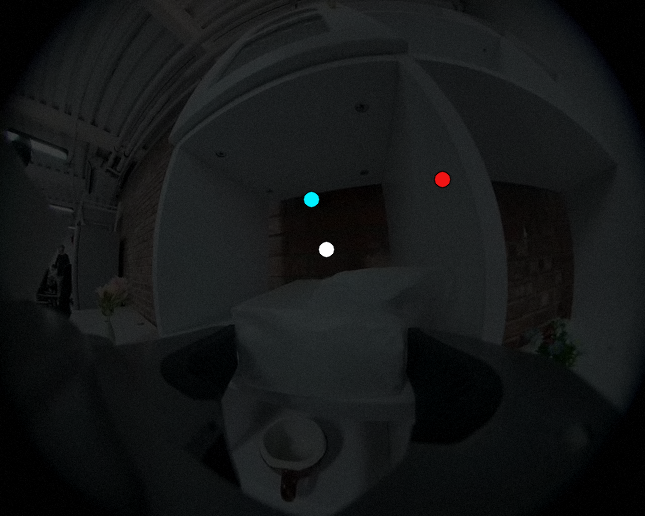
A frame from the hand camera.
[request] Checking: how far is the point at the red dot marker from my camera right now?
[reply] About 2.9 inches from the camera.
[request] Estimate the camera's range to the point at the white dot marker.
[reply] About 15.2 inches.
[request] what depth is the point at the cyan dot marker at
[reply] Looks like 15.9 inches.
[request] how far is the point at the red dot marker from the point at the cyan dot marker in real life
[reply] Roughly 14.3 inches.
